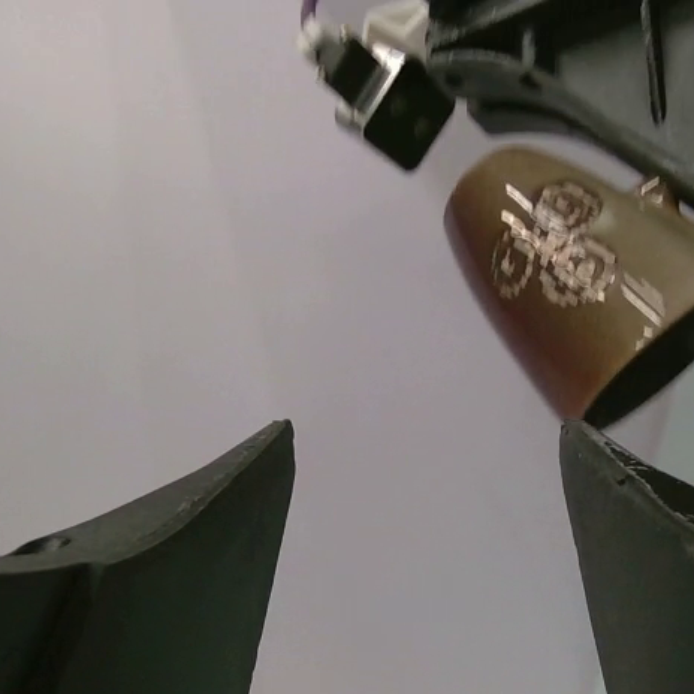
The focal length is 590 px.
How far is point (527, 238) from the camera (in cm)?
17.3
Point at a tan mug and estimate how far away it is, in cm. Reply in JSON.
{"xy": [603, 287], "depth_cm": 15.8}
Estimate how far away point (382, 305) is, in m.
0.667
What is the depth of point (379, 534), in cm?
66.9
